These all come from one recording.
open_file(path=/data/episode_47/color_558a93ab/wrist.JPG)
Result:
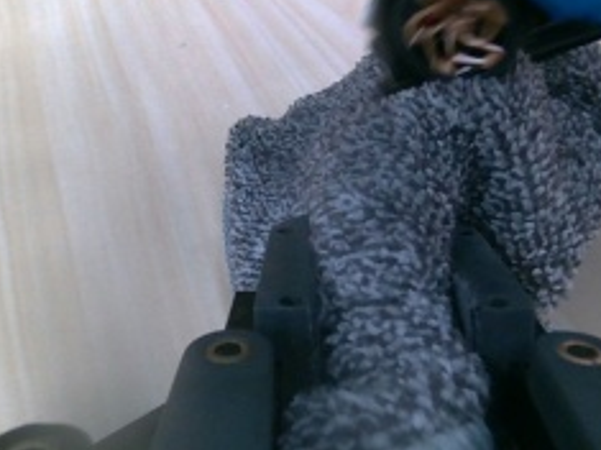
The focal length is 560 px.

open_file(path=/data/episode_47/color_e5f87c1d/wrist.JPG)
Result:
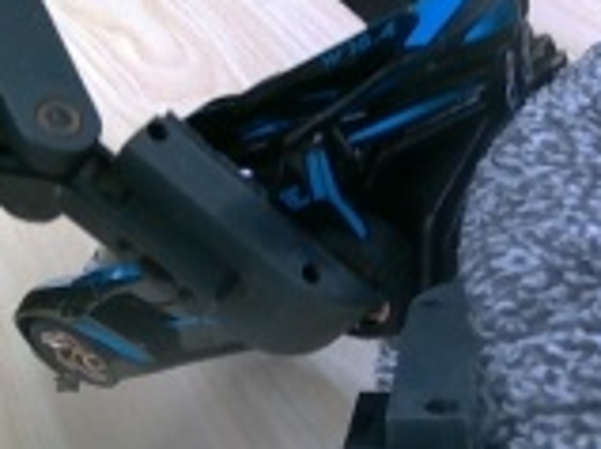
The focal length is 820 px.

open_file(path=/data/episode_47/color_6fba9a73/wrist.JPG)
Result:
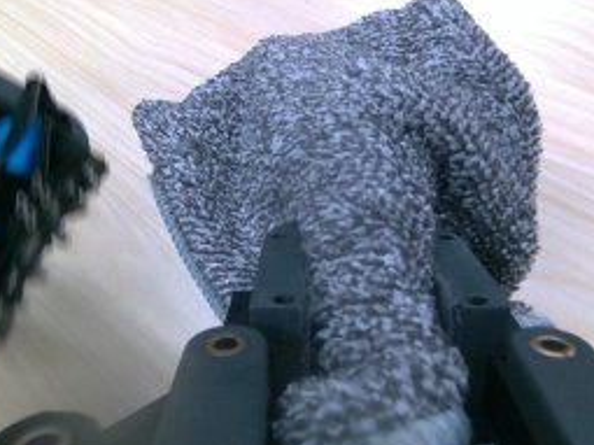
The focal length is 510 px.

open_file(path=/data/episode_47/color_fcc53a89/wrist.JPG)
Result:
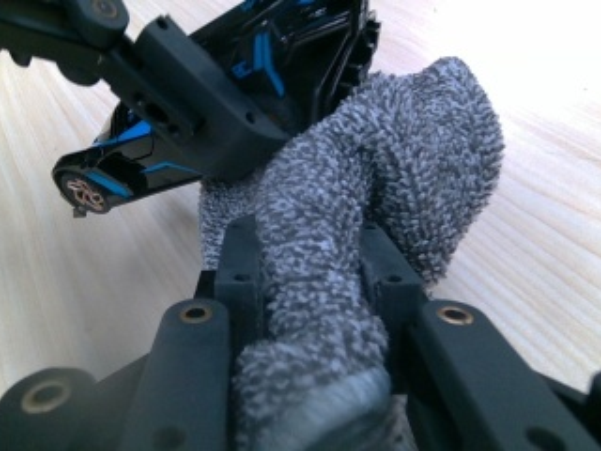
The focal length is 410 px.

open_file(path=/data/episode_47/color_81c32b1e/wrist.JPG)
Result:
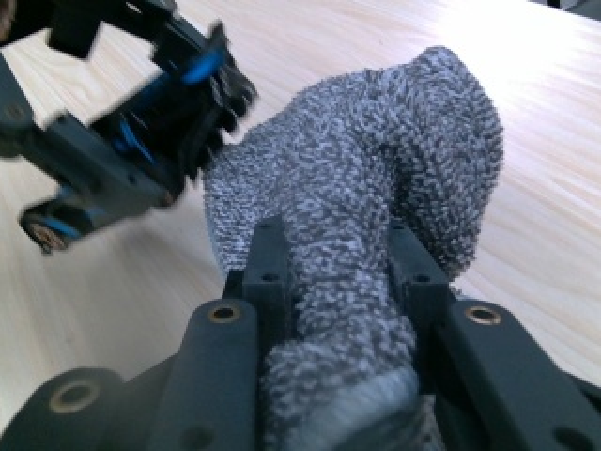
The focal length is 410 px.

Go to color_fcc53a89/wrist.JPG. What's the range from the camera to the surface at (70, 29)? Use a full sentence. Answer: The surface at (70, 29) appears at a camera distance of 7.8 centimeters.
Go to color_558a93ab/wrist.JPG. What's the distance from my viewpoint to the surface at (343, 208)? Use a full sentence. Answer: Along the camera's viewing axis, the surface at (343, 208) is 8.6 centimeters out.
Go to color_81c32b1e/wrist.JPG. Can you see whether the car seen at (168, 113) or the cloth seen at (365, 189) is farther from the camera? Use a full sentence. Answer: Between the car seen at (168, 113) and the cloth seen at (365, 189), the one lying at greater depth is the car.
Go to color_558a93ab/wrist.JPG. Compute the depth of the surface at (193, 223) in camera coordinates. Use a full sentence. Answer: The picture puts the surface at (193, 223) at a depth of 18.8 centimeters.
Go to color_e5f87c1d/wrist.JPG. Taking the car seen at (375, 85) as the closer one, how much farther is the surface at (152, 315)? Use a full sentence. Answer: The depth gap between the car seen at (375, 85) and the farther surface at (152, 315) is 4.0 centimeters.
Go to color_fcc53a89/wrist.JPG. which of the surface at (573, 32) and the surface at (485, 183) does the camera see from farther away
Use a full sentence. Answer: Between the surface at (573, 32) and the surface at (485, 183), the greater distance from the camera belongs to the surface at (573, 32).
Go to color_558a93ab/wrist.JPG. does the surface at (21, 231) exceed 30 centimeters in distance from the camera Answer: no
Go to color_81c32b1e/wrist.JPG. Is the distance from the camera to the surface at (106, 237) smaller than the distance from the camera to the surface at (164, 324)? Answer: no
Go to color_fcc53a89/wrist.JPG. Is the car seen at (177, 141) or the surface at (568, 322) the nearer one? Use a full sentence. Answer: Of the two, the car seen at (177, 141) and the surface at (568, 322), the one nearest the camera is the car seen at (177, 141).
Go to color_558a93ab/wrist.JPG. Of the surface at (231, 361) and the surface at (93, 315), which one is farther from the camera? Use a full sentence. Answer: Given the surface at (93, 315) and the surface at (231, 361), the farther one from the lens is the surface at (93, 315).
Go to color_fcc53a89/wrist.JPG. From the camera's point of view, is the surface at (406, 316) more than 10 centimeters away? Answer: no
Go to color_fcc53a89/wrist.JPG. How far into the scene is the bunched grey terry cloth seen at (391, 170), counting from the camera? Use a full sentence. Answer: The bunched grey terry cloth seen at (391, 170) lies at roughly 9.2 centimeters from the camera.
